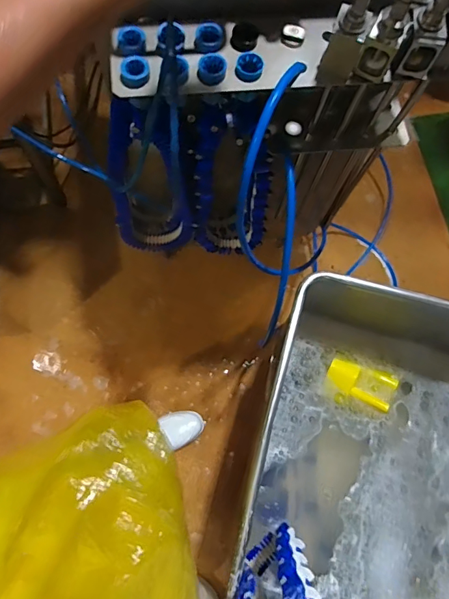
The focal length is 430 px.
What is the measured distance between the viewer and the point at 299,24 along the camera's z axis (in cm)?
60.5

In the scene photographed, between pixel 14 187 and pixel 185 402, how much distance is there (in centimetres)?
98.8

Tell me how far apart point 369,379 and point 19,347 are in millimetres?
1154

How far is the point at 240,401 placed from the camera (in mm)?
1473

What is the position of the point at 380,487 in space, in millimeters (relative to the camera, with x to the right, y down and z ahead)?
(373, 447, 1055)

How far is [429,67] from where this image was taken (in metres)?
0.575

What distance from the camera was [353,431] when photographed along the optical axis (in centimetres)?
109.7

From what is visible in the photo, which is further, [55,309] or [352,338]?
[55,309]

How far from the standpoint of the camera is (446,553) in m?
1.028

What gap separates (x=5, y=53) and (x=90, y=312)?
130.0 cm

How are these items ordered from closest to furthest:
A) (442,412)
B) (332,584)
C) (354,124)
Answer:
(354,124) → (332,584) → (442,412)

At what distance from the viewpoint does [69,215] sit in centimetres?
164.0

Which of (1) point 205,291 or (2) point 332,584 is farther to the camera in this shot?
(1) point 205,291

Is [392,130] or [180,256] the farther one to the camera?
[180,256]

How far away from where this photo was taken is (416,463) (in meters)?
1.072

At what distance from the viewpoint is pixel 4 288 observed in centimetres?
156.7

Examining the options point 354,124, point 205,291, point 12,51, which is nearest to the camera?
point 12,51

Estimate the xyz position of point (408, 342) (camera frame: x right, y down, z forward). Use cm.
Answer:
(50.6, 11.7, 120.5)

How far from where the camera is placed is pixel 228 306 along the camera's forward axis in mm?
1529

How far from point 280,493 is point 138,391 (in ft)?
1.869

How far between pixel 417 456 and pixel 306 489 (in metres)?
0.287

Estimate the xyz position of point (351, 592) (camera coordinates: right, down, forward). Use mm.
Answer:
(281, 650, 988)

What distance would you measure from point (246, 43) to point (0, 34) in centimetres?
40.8
